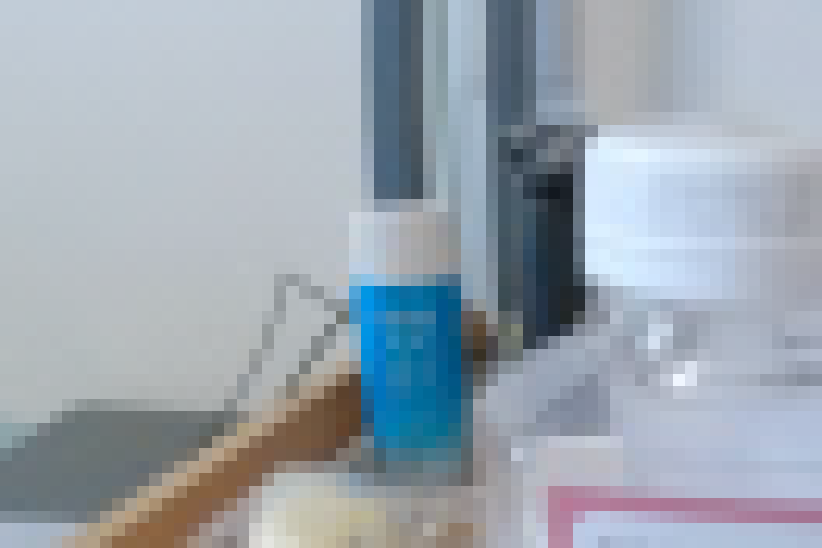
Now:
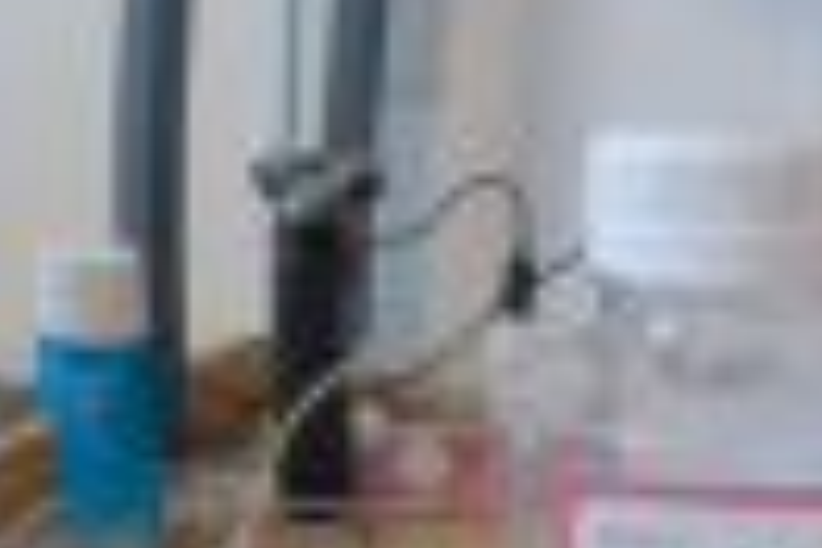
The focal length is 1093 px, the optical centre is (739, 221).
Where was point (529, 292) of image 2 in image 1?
hidden
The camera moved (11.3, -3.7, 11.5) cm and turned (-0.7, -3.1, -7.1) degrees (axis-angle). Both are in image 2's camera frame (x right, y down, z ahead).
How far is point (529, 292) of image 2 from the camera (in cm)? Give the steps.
Same point in image 1: hidden, so can't triangulate
Estimated depth ≈ 56.2 cm
